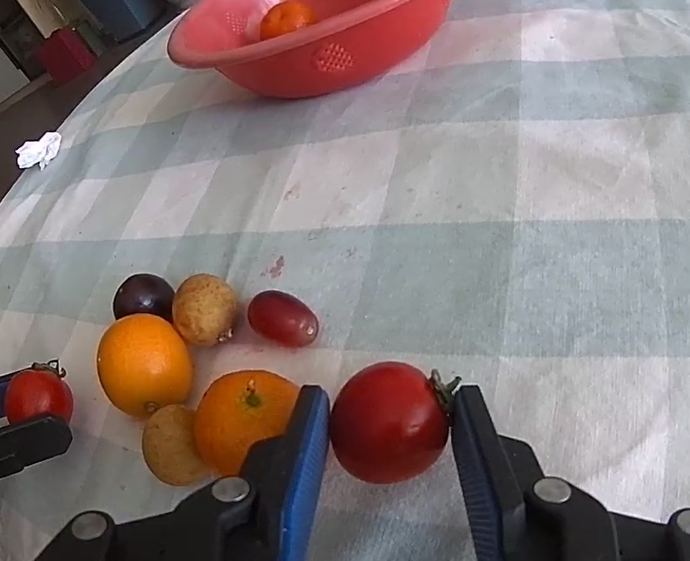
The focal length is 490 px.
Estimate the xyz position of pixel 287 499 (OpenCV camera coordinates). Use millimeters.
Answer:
(-11, 39, 80)

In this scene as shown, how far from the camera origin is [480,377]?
14.3 centimetres

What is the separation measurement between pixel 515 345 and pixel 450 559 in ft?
0.22

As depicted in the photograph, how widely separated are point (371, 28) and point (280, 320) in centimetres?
14.1

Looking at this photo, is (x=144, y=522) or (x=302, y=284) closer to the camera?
(x=144, y=522)

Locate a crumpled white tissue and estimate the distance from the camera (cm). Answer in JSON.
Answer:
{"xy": [40, 151], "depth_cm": 37.7}

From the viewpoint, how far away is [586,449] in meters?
0.12

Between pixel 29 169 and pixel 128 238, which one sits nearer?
pixel 128 238

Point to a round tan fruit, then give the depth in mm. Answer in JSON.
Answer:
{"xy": [203, 310], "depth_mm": 177}

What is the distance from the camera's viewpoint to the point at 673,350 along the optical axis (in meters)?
0.12

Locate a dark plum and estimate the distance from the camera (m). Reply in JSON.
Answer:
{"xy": [142, 295], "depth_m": 0.193}

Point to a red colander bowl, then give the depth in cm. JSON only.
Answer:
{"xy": [324, 78], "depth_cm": 23.5}

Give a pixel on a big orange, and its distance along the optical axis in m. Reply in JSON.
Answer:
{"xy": [144, 365], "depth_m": 0.162}

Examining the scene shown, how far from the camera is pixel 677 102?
0.17m

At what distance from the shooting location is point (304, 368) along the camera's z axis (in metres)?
0.17

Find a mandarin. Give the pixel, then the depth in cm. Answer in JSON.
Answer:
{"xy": [245, 421], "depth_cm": 13.5}

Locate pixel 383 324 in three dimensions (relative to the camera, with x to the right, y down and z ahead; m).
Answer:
(0.013, 0.015, 0.167)

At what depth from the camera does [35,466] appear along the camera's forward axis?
0.19m

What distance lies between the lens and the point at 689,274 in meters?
0.13

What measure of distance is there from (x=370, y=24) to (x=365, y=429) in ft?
0.58

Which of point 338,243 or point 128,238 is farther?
point 128,238

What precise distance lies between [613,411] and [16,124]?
3471 millimetres

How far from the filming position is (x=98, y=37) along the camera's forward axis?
2366 mm
